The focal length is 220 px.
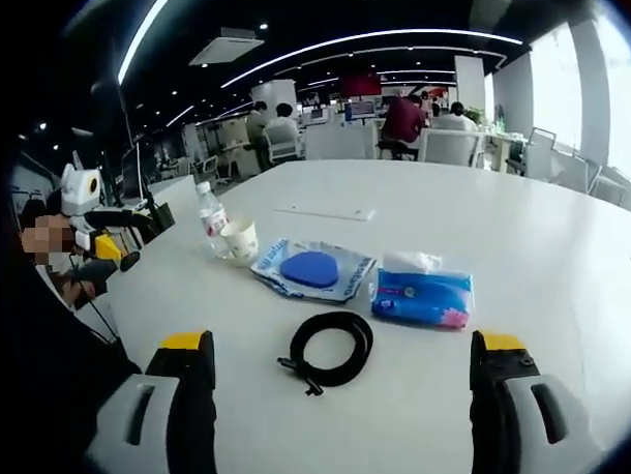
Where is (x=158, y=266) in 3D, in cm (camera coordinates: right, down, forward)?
(-46.8, 8.6, 52.4)

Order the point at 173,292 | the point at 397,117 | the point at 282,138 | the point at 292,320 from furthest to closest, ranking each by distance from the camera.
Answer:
1. the point at 282,138
2. the point at 397,117
3. the point at 173,292
4. the point at 292,320

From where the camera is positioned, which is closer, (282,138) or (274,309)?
(274,309)

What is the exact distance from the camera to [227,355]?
276 millimetres

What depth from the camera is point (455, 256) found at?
1.211 ft

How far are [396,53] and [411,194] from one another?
5.455 m

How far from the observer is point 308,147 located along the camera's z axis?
4.824 feet

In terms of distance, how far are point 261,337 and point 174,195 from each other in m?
2.241

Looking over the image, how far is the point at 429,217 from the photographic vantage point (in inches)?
19.87

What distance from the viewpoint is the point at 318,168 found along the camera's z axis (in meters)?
1.079

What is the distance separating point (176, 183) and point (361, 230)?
2.211 meters

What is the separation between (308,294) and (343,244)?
16.1 cm

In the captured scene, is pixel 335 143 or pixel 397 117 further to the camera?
pixel 397 117

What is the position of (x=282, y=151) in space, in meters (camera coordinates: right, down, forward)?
(-0.461, -1.166, 2.825)

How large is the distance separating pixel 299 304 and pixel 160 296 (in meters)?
0.350

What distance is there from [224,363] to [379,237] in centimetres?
39.2

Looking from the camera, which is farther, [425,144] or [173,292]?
[425,144]

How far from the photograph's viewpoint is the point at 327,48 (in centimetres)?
365.8

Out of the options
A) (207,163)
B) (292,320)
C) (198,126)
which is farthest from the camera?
(198,126)

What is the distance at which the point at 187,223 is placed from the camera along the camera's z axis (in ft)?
2.489

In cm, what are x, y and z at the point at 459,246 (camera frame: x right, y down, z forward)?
(30.2, 2.1, 38.9)

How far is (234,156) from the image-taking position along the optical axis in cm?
437.3

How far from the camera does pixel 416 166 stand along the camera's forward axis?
0.915m
